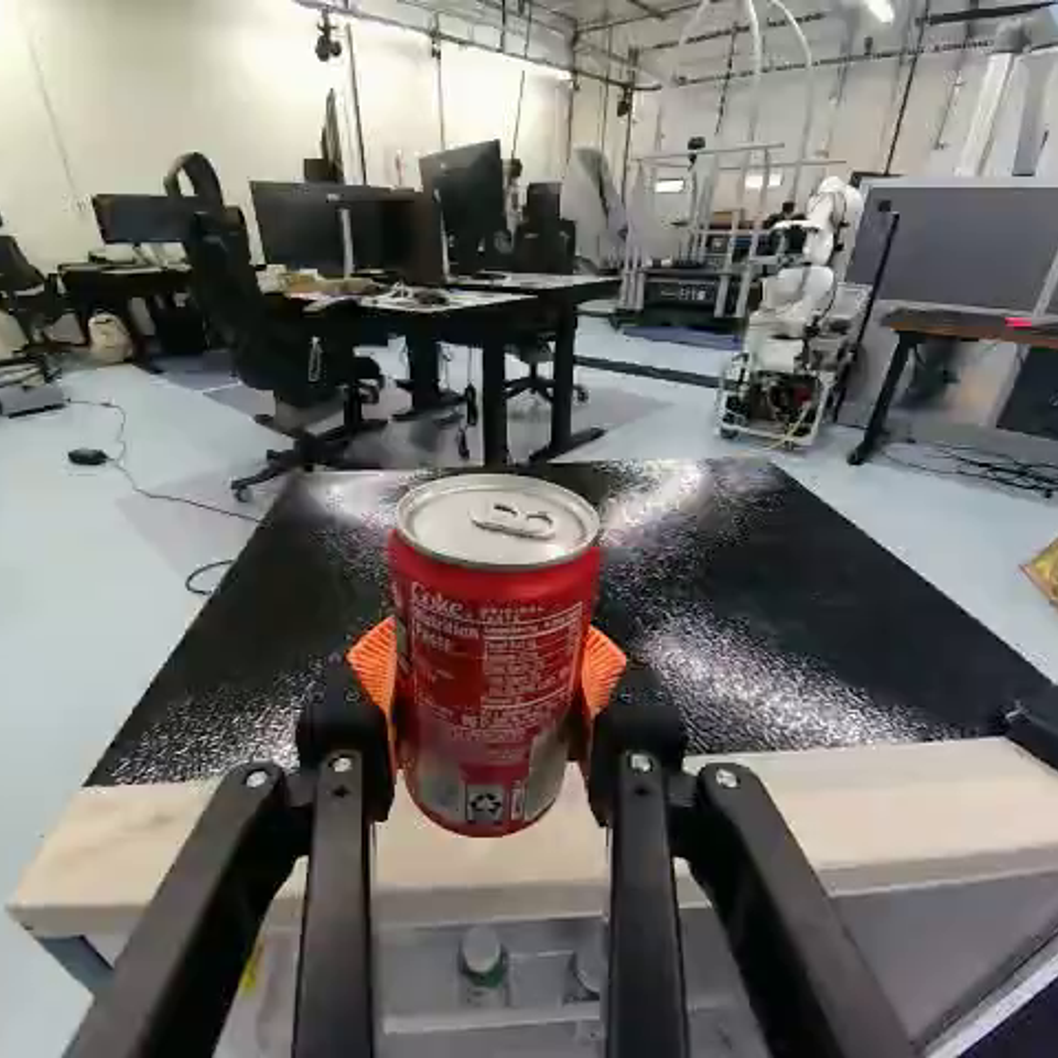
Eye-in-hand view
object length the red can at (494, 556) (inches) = 5
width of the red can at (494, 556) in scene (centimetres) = 5
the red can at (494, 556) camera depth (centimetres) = 13
